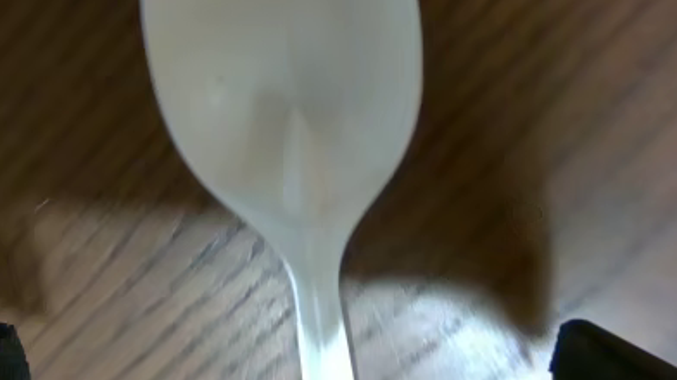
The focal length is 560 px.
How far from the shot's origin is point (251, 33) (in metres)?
0.079

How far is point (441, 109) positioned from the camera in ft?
0.291

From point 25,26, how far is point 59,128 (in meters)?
0.017

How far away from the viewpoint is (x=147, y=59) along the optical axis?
84 millimetres

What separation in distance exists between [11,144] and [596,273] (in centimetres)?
10.1

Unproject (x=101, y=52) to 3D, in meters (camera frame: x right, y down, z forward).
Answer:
(-0.037, -0.021, 0.083)

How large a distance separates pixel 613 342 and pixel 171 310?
0.235 ft

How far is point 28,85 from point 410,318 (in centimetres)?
7.5

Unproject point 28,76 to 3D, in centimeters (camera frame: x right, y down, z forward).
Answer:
(-4.9, -1.8, 8.3)

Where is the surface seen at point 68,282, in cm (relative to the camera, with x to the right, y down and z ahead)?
(-4.8, 1.7, 9.6)

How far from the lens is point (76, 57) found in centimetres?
8.3

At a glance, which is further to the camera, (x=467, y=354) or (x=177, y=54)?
(x=467, y=354)

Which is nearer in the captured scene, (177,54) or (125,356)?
(177,54)

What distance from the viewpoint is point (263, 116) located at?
0.275 ft

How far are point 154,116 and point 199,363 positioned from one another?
4.7 cm

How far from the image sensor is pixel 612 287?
101 mm

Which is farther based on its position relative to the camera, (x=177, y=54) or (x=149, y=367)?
(x=149, y=367)

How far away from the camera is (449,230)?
0.315ft

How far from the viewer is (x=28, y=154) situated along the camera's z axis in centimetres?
8.8

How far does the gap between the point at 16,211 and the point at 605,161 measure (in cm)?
9.8

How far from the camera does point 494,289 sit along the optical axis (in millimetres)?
100
